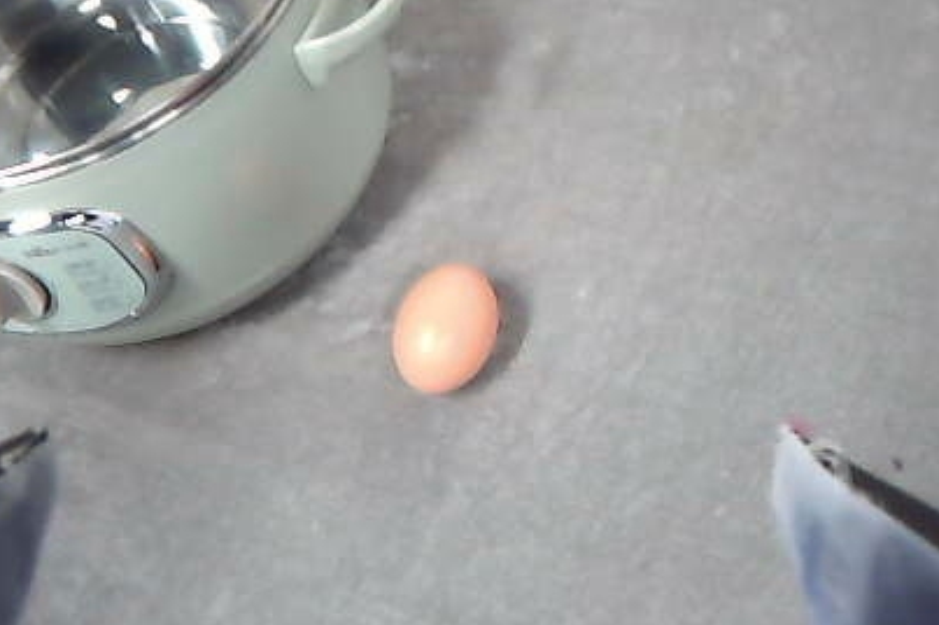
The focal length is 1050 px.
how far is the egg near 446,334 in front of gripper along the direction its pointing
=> 0.271 meters
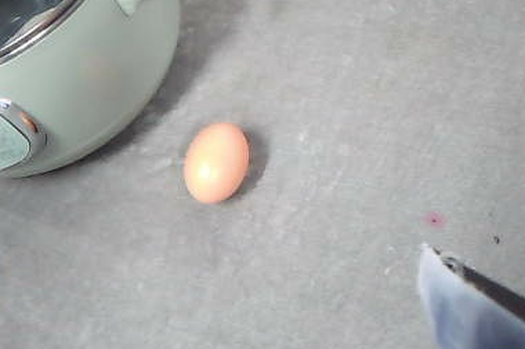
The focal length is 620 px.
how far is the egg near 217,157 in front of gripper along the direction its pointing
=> 0.264 meters
